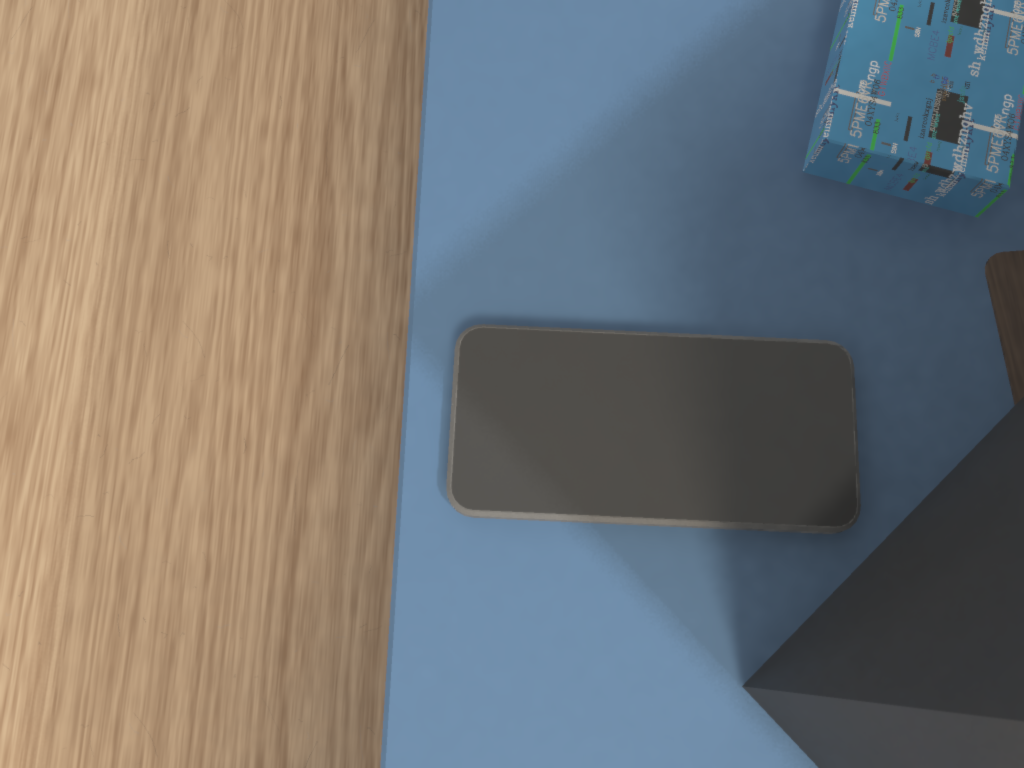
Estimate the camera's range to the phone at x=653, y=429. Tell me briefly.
378 mm from the camera.
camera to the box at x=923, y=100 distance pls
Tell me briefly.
394 mm.
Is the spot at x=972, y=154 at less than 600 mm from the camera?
yes
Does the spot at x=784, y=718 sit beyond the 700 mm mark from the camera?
no
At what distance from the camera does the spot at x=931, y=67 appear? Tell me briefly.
Estimated at 398 mm.
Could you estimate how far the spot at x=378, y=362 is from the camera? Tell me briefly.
About 1056 mm.
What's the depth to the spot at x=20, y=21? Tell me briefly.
The depth is 1156 mm.
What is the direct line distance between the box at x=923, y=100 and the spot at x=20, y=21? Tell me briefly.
Somewhere around 1098 mm.
